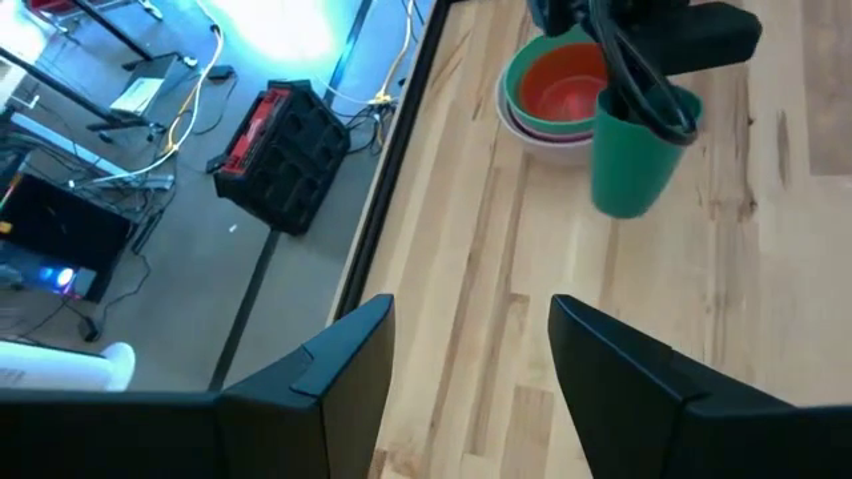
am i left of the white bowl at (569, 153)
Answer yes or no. yes
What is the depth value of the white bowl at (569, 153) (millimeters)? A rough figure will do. 476mm
